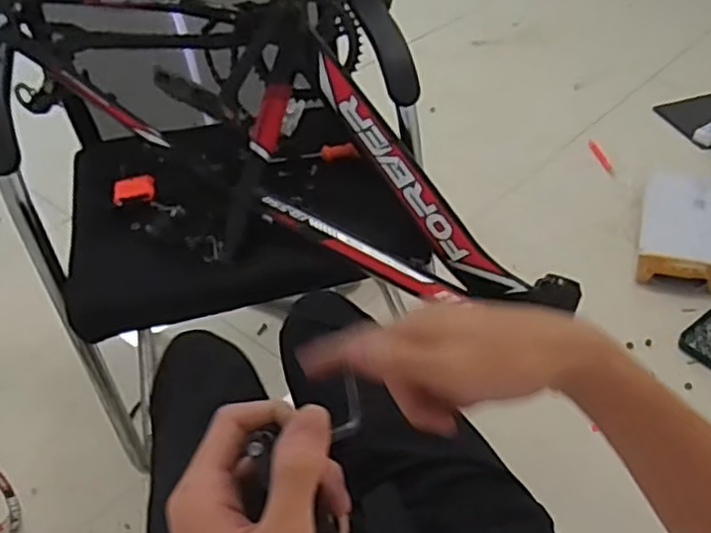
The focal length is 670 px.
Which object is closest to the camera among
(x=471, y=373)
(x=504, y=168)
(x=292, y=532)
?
(x=292, y=532)

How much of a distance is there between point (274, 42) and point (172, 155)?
0.283 metres

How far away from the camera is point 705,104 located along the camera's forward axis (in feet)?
6.287

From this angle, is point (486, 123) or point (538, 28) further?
point (538, 28)

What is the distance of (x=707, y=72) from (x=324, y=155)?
4.970 ft

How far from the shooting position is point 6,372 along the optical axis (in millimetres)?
1414

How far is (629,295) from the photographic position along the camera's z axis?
1431 millimetres

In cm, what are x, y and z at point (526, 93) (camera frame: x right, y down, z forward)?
(55.6, -54.4, 218.2)

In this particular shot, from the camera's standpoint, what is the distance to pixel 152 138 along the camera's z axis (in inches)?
37.11

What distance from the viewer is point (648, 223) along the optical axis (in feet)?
5.153

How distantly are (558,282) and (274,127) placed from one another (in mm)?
431

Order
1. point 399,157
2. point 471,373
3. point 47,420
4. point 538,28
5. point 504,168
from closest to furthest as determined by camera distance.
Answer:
point 471,373, point 399,157, point 47,420, point 504,168, point 538,28

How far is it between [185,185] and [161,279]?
0.199 metres

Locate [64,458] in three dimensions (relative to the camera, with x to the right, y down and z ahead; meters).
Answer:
(-0.506, 0.344, 1.240)

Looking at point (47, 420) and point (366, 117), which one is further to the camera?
point (47, 420)

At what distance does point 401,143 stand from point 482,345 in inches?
24.91

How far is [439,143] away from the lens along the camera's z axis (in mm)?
2176

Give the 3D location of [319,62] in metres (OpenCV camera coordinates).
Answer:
(-0.039, -0.260, 0.939)

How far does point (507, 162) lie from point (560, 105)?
25.8 centimetres

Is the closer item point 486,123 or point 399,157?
point 399,157

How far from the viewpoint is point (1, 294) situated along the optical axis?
1.552m

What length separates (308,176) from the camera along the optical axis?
105.5 cm

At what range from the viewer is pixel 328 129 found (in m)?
1.139
